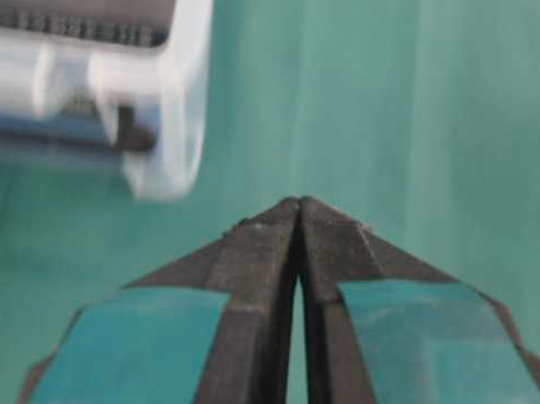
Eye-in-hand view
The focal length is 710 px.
Query: what is distance of pixel (479, 228) to the camera
Reply in plain English.
Result: Pixel (479, 228) appears at a camera distance of 14 cm.
Query: What distance separates pixel (111, 171) from the camera? Reply in plain English.
Result: Seen from the camera, pixel (111, 171) lies at a depth of 45 cm.
Query: What is the depth value of pixel (330, 157)? Reply in plain English.
Result: The range from the camera to pixel (330, 157) is 46 cm.
Query: what's the real distance pixel (247, 96) to pixel (111, 171)
Reply in plain English.
Result: From pixel (247, 96) to pixel (111, 171) it is 10 cm.
Query: What is the distance between the camera and pixel (296, 61)? Reply in plain English.
Result: In camera coordinates, pixel (296, 61) has a depth of 49 cm.
Query: What's the as-the-crow-flies distance from pixel (395, 242) to pixel (296, 61)? Reply in plain English.
Result: As the crow flies, pixel (395, 242) to pixel (296, 61) is 14 cm.
Query: I need the actual distance from pixel (312, 89) to pixel (330, 157), not the on-screen one. Reply in plain English.
Result: In the real scene, pixel (312, 89) and pixel (330, 157) are separated by 5 cm, point to point.
Query: Give me the range from the camera to pixel (312, 89). Reply in plain English.
Result: The estimated depth of pixel (312, 89) from the camera is 48 cm.
